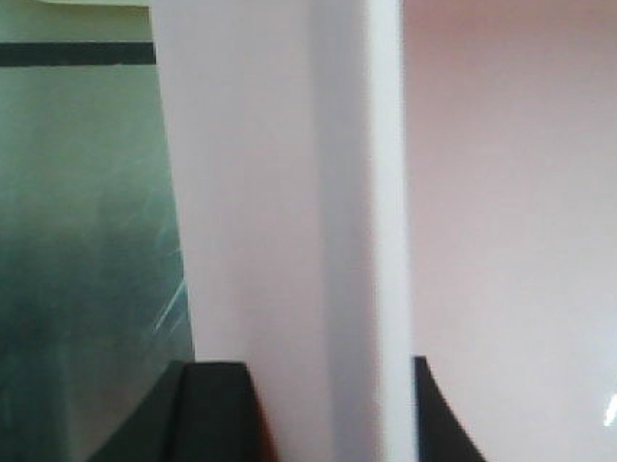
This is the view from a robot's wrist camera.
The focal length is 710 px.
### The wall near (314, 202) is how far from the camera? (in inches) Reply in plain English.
Looks like 3.3 inches.

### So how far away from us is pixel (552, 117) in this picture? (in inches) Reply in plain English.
Depth: 8.4 inches.

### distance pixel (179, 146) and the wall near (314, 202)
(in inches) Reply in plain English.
~3.2 inches

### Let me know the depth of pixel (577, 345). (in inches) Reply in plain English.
I'd say 8.5 inches.

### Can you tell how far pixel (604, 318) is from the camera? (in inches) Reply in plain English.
About 8.6 inches.

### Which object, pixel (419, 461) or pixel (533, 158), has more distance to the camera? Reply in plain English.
I think pixel (533, 158).

